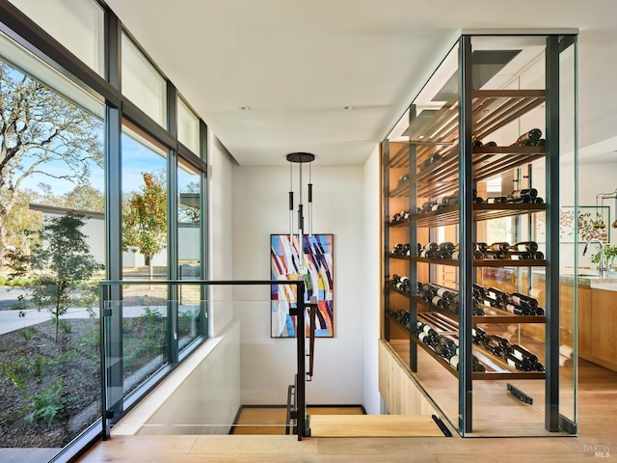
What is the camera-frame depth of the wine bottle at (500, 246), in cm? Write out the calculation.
Opposite edges: (489, 246), (510, 246)
Real size parallel to the image plane ≈ 12.4 cm
Size in pixels = 510 - 489 = 21 px
Focal length ≈ 350 px
Distance = focal length × real size / size in pixels = 350 × 12.4 / 21 = 206.7 cm
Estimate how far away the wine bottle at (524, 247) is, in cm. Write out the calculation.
Opposite edges: (510, 246), (538, 248)
Real size parallel to the image plane ≈ 15.6 cm
Size in pixels = √((538 - 510)² + (248 - 246)²) = 28 px
Distance = focal length × real size / size in pixels = 350 × 15.6 / 28 = 195.0 cm
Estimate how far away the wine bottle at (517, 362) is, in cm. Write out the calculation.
Opposite edges: (505, 354), (529, 369)
Real size parallel to the image plane ≈ 15.6 cm
Size in pixels = √((529 - 505)² + (369 - 354)²) = 28 px
Distance = focal length × real size / size in pixels = 350 × 15.6 / 28 = 195.0 cm
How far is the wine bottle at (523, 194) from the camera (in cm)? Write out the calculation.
Opposite edges: (511, 192), (537, 193)
Real size parallel to the image plane ≈ 14.8 cm
Size in pixels = √((537 - 511)² + (193 - 192)²) = 26 px
Distance = focal length × real size / size in pixels = 350 × 14.8 / 26 = 199.2 cm
